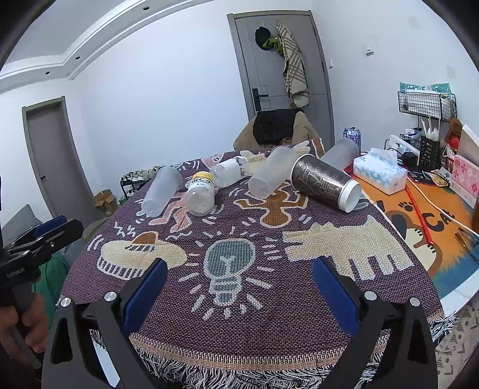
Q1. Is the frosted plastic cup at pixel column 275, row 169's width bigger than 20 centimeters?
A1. No.

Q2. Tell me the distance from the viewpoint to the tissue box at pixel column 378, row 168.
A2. About 35.4 centimeters.

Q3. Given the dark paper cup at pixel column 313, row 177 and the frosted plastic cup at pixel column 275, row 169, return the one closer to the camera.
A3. The dark paper cup.

